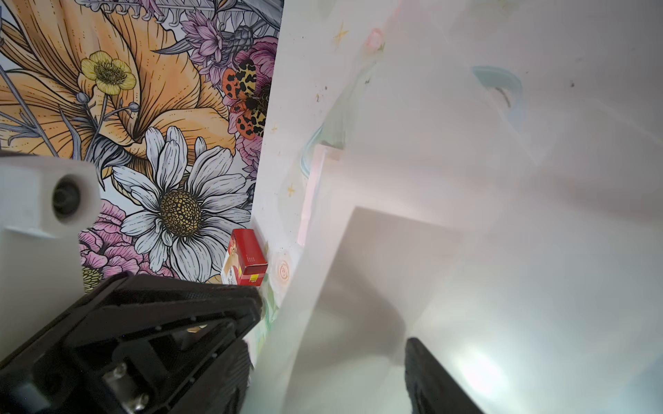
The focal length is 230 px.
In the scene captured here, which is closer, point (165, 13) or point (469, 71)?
point (469, 71)

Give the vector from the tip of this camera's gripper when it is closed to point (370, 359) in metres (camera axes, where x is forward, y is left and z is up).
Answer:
(0.161, -0.049, -0.097)

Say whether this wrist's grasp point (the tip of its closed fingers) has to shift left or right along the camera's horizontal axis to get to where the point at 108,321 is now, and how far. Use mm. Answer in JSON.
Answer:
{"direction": "left", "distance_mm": 113}

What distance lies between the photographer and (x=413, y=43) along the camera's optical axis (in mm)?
228

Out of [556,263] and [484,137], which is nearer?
[556,263]

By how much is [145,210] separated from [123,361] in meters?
0.453

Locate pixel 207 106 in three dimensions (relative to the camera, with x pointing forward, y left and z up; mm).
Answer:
(488, 249, 216)

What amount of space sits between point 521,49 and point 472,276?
0.154 meters

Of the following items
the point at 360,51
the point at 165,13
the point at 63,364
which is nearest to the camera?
the point at 63,364

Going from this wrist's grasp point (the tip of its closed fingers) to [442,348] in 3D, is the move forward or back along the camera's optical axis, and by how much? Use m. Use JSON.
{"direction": "forward", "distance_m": 0.092}

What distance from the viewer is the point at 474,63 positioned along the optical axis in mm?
185

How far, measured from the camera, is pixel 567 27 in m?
0.146

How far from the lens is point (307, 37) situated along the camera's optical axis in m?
0.373

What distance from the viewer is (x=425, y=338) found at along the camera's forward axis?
199 millimetres

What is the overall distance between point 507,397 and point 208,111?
59.4 cm

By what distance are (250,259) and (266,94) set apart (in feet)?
1.177

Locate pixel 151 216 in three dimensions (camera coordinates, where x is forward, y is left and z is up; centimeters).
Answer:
(48.7, 36.5, -0.1)

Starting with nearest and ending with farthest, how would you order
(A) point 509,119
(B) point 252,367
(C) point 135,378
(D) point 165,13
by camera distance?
1. (C) point 135,378
2. (A) point 509,119
3. (D) point 165,13
4. (B) point 252,367

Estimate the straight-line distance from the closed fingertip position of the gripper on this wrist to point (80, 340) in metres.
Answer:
0.117

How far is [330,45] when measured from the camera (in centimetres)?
32.6

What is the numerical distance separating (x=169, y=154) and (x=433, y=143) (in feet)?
1.633

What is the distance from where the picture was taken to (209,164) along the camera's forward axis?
52.0cm

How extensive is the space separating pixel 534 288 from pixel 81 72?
63.3 cm

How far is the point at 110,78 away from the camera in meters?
0.398

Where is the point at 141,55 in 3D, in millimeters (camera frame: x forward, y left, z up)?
(410, 325, 266)

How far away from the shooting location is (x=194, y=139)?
1.613ft

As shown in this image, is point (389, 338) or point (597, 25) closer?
point (597, 25)
